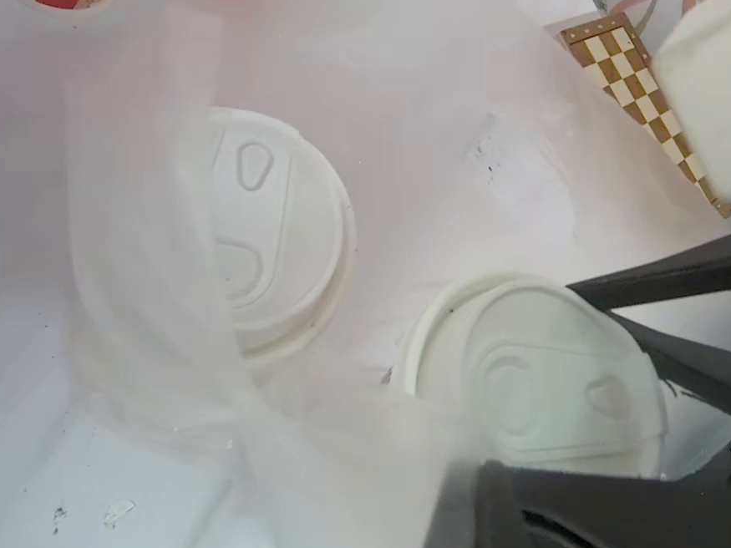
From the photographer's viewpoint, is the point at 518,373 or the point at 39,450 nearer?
the point at 518,373

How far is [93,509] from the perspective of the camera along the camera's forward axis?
1.079 ft

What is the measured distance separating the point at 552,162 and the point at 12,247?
38.8cm

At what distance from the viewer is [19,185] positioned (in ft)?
1.141

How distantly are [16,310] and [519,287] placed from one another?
0.934 feet

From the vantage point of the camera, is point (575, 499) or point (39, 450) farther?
point (39, 450)

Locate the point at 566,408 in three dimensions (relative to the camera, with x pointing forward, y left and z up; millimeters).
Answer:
(141, -51, -32)

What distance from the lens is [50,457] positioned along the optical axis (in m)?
0.328

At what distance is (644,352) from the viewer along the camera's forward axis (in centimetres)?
15.4

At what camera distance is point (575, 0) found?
0.575 m

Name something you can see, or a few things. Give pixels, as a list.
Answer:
- carrier bag [310, 470]

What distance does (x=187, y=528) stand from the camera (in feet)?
1.118

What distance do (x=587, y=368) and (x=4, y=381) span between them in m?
0.293

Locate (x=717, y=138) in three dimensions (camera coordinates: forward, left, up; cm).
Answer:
(6.1, -4.3, 1.5)

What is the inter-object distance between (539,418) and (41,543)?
10.74 inches

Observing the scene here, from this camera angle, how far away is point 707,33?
5.9 centimetres

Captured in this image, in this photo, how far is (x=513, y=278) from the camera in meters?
0.149

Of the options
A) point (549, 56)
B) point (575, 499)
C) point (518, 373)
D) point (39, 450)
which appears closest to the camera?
point (575, 499)
